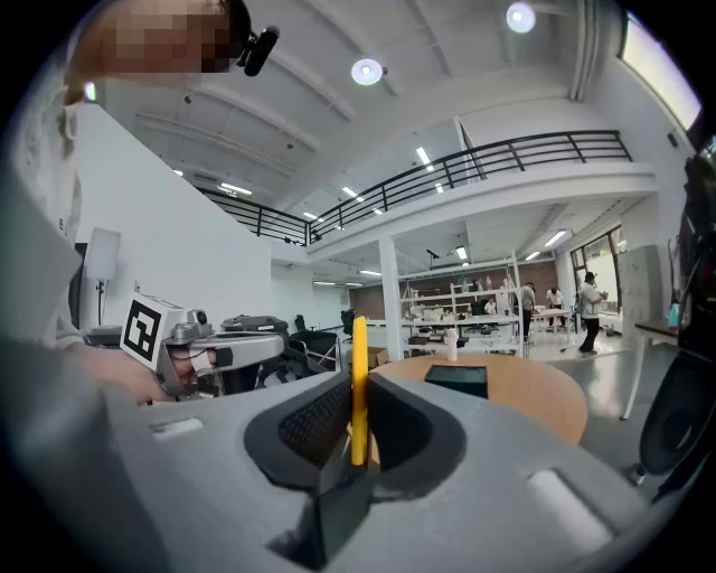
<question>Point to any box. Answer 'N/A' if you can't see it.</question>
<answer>x=457, y=378</answer>
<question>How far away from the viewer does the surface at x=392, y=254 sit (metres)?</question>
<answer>It's roughly 3.00 meters from the lens.</answer>
